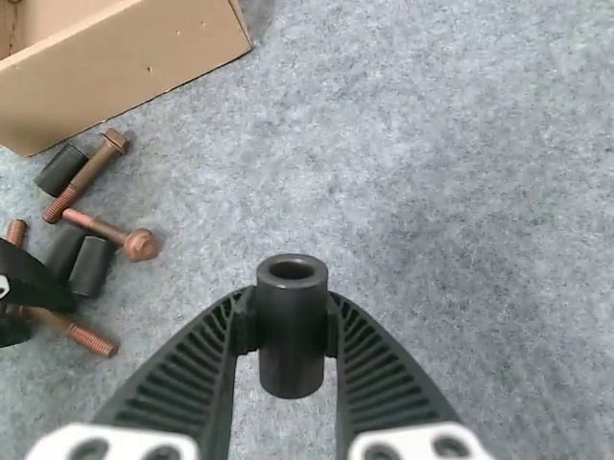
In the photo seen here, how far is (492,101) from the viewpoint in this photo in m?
0.251

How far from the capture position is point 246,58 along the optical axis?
0.305m

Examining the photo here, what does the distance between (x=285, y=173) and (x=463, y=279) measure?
119 millimetres

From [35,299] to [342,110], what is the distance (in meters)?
0.203

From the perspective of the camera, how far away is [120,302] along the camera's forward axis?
256mm

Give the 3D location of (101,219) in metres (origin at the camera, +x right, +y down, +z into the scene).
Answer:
(-0.139, -0.007, 0.281)

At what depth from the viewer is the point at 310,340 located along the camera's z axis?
0.382 feet

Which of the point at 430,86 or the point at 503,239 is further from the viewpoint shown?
the point at 430,86

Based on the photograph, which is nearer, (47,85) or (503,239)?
(503,239)

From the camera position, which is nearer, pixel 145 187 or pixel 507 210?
pixel 507 210

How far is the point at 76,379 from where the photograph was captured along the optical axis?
244mm

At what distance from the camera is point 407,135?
0.836 ft

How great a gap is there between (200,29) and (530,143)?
208mm

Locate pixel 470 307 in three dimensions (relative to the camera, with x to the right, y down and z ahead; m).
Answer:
(0.076, 0.038, 0.213)

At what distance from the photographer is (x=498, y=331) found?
0.207 metres

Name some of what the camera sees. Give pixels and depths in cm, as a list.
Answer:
- black sleeve (291,360): 11.8 cm

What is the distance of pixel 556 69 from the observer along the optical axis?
0.250 metres

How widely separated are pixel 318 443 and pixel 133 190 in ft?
0.629
